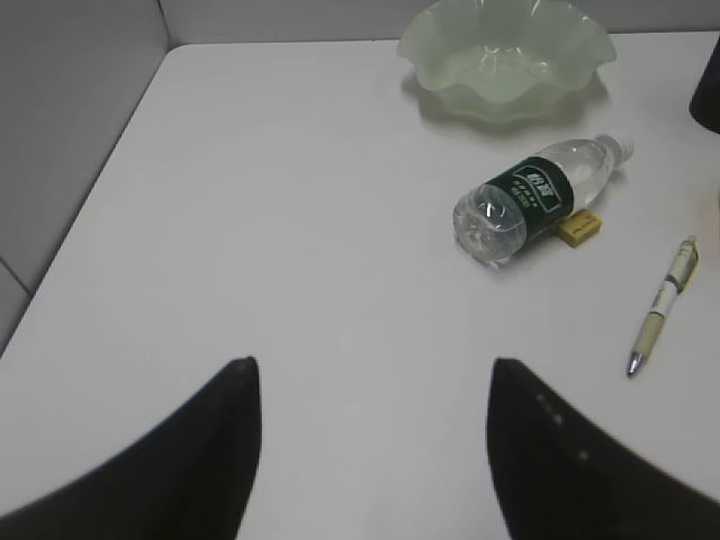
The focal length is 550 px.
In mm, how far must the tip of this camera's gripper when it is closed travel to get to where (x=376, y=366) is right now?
271

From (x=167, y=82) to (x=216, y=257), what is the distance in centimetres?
29.4

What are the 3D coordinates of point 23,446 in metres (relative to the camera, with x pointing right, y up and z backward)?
(-0.219, -0.127, -0.363)

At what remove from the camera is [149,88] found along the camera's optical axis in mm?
646

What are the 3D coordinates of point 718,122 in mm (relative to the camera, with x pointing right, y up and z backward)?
(341, 122, -532)

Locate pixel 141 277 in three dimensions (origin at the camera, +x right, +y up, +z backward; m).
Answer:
(-0.178, -0.022, -0.453)

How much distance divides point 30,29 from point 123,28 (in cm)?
15.4

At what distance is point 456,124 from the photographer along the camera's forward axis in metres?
0.569

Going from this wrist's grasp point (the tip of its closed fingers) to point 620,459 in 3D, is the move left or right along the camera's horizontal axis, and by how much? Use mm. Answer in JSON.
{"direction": "right", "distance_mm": 34}

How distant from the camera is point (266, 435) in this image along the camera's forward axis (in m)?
0.358

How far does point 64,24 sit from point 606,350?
0.526 m

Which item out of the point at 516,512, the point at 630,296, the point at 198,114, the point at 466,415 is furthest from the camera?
the point at 198,114

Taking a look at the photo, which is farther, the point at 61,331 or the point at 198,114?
the point at 198,114

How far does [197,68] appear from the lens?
670 millimetres

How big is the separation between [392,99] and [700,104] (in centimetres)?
30.4

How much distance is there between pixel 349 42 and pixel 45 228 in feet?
1.350

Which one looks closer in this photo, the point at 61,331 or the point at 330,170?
the point at 61,331

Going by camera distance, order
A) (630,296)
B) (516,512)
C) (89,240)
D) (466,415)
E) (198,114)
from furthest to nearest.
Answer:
(198,114) → (89,240) → (630,296) → (466,415) → (516,512)

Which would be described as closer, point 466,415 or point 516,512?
point 516,512

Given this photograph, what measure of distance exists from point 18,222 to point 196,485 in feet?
1.450

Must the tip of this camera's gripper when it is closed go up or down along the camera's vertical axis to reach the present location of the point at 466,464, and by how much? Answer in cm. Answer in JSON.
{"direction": "down", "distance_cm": 9.5}

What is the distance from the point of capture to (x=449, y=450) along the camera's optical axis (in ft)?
1.134

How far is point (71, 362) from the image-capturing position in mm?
403

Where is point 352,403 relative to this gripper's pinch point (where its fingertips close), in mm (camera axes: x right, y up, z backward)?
(-8, -67, -250)

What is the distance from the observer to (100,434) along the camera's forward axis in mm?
365

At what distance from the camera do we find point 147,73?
2.141 ft

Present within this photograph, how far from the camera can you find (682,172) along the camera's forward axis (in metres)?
0.504
